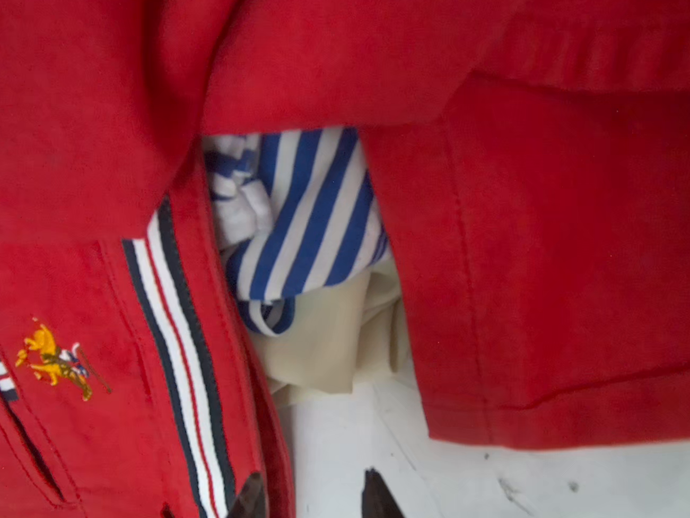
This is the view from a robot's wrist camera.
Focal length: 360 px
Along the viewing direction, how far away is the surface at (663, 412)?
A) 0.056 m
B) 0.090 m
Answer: B
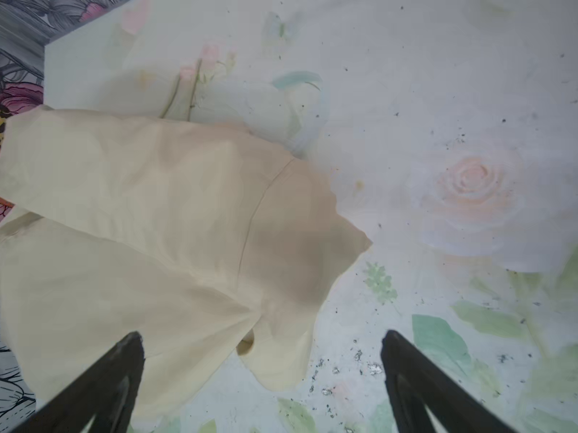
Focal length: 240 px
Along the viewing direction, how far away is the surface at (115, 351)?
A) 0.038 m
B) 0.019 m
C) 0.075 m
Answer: C
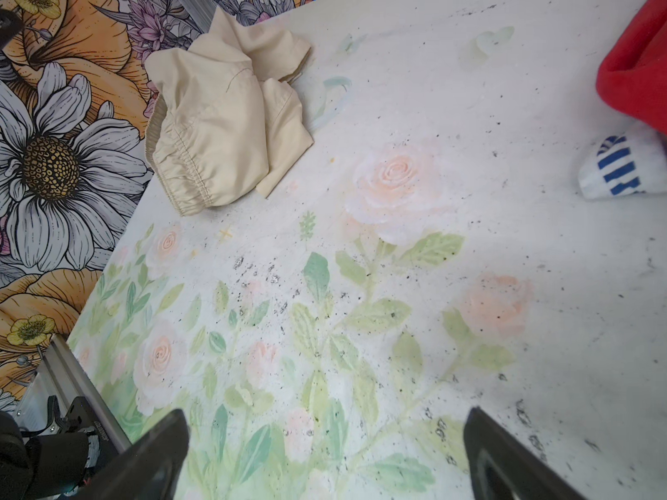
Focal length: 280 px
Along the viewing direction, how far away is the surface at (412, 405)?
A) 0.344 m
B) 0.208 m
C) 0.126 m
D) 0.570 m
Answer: B
